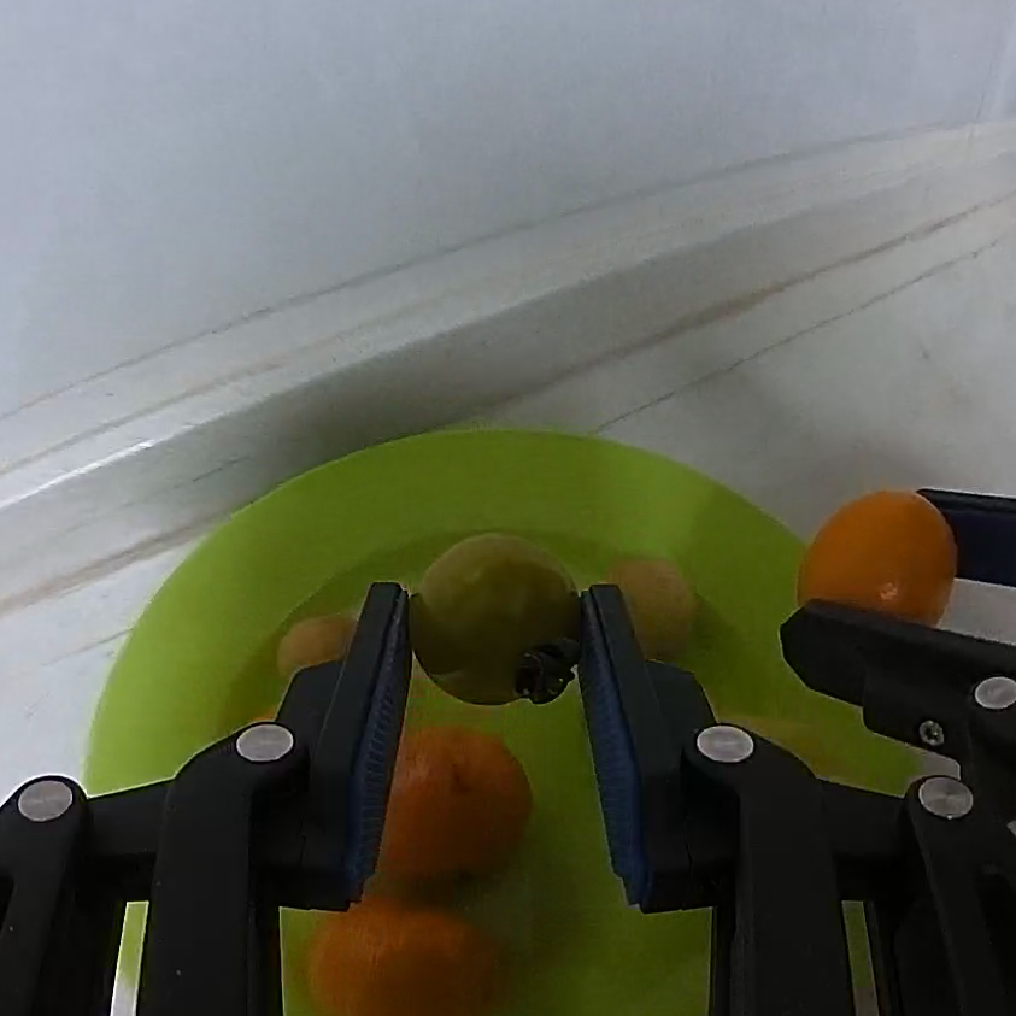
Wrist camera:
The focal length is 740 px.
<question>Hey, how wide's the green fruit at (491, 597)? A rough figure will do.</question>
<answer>In reality, the green fruit at (491, 597) is 27 mm wide.</answer>
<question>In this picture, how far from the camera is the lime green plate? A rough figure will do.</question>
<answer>Measured from the camera, the lime green plate is 213 mm away.</answer>
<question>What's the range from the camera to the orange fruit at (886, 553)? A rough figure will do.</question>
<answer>Relative to the camera, the orange fruit at (886, 553) sits at a depth of 124 mm.</answer>
